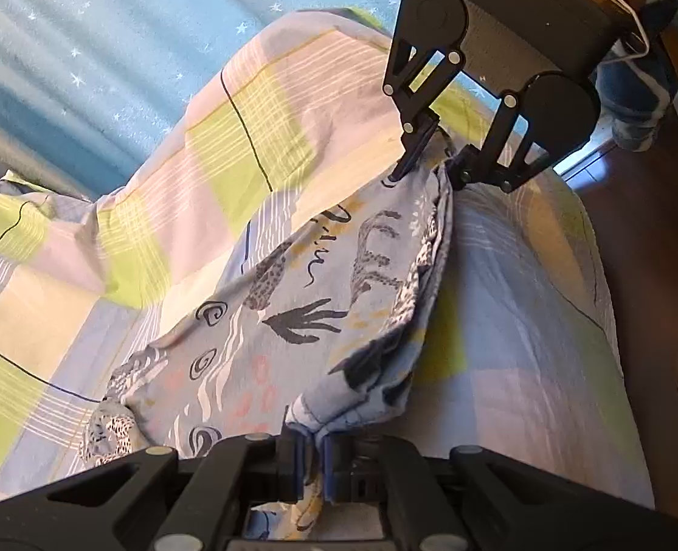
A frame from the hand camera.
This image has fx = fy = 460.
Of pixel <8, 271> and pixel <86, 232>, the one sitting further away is pixel <86, 232>.
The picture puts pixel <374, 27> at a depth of fifty centimetres.
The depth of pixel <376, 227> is thirty centimetres.
